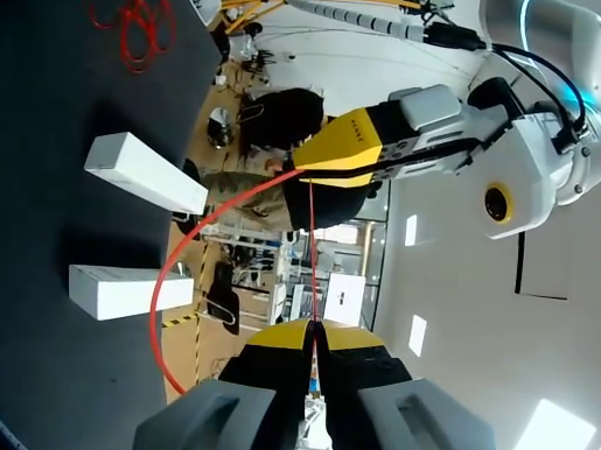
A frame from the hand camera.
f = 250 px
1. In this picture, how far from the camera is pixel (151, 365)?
49 cm
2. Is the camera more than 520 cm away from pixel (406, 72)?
No
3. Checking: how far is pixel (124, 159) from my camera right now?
29 cm
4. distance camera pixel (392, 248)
583 cm
